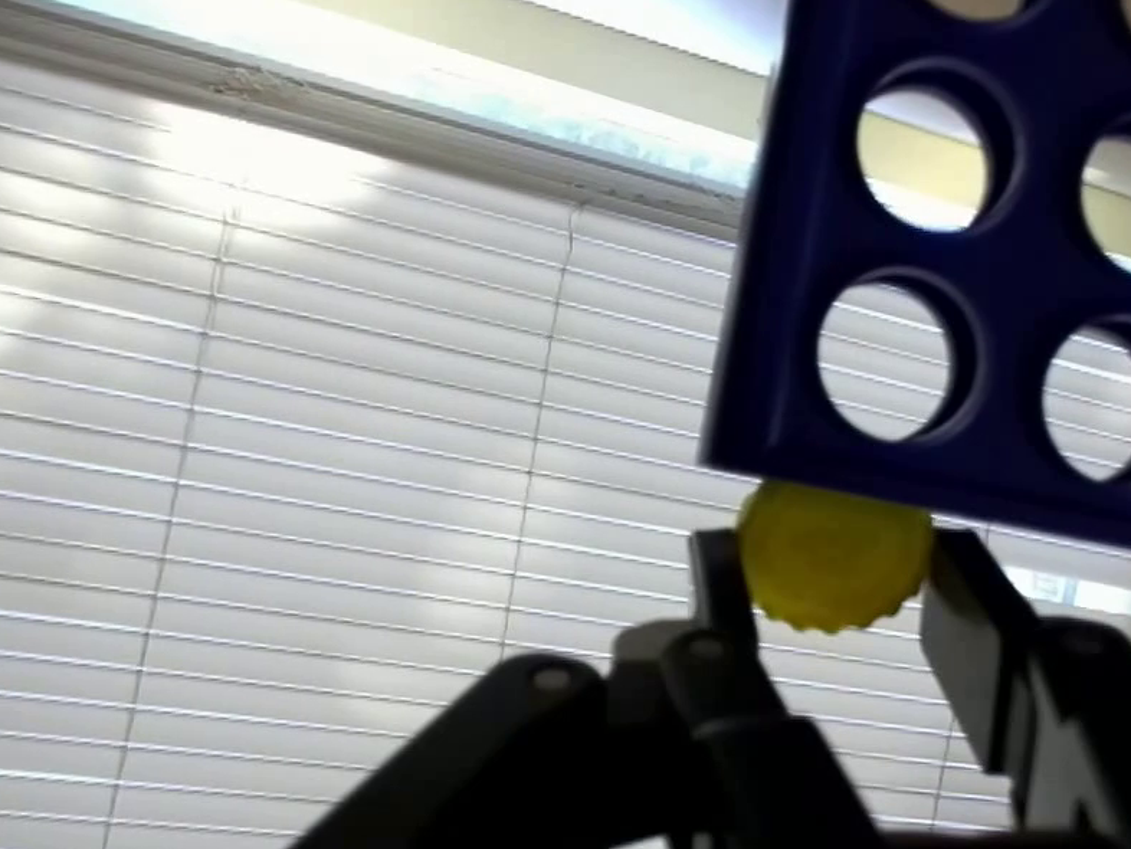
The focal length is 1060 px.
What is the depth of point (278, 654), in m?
0.603
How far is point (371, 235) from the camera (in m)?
0.610
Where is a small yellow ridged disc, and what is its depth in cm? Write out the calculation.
Location: (832, 546)
Edges: (738, 544), (921, 580)
Size in pixels = sqrt((921 - 738)^2 + (580 - 544)^2) = 187 px
True size: about 2.9 cm
Depth = focal length * true size / size in pixels = 1060 * 2.9 / 187 = 16.4 cm
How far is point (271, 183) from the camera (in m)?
0.593
